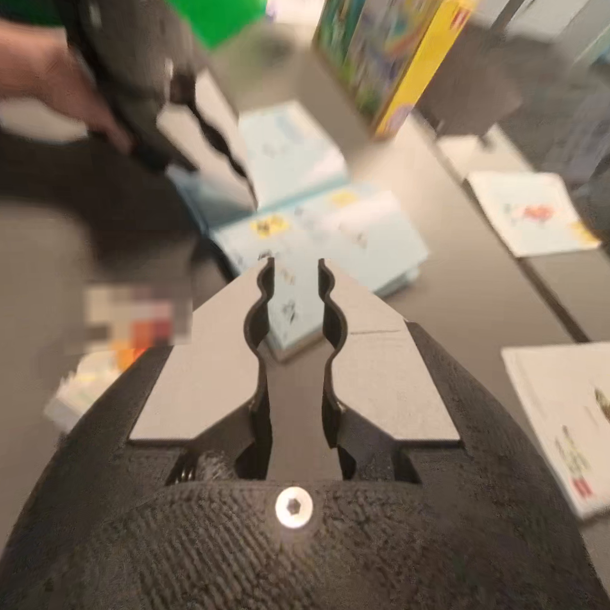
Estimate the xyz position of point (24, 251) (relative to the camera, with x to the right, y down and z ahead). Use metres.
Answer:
(-0.191, -0.038, 0.208)

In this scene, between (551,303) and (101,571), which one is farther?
(551,303)

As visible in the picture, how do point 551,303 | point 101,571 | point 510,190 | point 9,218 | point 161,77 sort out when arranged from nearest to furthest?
point 101,571, point 161,77, point 9,218, point 551,303, point 510,190

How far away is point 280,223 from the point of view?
268mm

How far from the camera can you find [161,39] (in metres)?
0.188

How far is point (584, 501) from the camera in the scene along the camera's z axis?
0.825ft

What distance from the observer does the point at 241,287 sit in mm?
111

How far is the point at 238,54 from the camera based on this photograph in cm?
38.3

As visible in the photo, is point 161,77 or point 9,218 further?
point 9,218

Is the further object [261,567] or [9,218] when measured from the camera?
[9,218]

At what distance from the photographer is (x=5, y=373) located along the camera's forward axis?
0.583 ft

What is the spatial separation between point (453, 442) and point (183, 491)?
0.052m

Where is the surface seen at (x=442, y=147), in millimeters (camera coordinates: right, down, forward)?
(193, -224, 434)

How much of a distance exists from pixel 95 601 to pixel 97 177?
0.952 feet

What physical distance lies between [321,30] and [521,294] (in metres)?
0.434

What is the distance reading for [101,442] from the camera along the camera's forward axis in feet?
0.211

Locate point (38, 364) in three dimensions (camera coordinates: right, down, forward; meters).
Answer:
(-0.158, 0.034, 0.185)

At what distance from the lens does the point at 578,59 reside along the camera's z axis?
3670mm

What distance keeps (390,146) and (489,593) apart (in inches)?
17.21

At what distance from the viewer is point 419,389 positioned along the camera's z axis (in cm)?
7.6

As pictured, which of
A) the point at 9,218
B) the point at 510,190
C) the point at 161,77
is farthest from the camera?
the point at 510,190

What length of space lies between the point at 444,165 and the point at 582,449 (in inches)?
13.43

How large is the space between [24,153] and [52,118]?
5.5 cm
